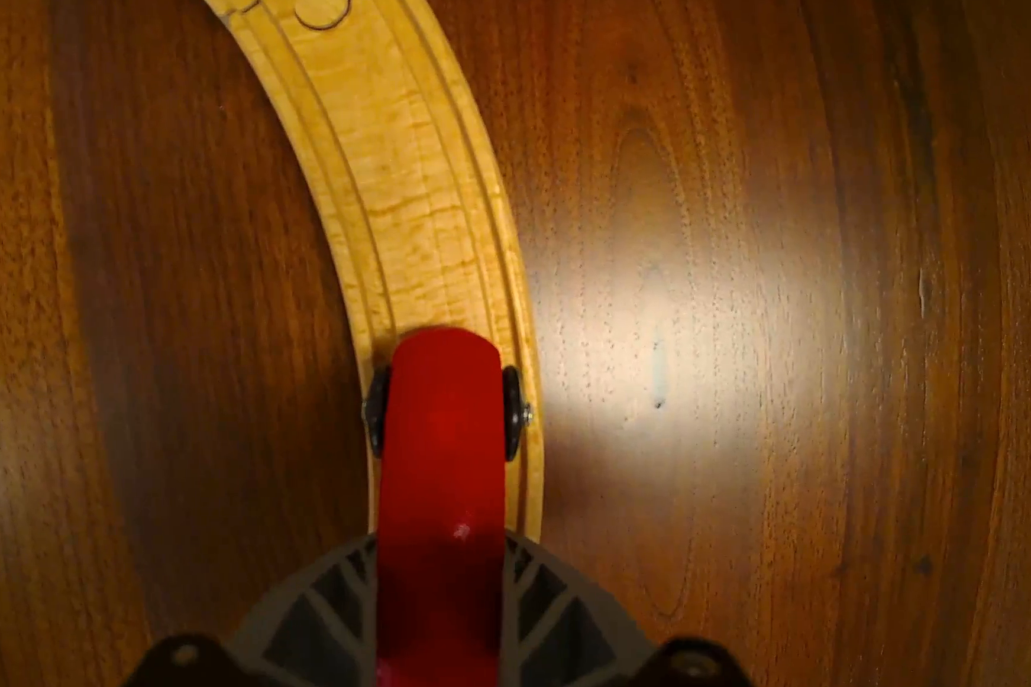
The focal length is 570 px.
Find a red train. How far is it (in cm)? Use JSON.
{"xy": [439, 446], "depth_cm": 10.6}
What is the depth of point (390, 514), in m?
0.106
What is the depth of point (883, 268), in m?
0.133
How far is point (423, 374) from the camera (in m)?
0.111
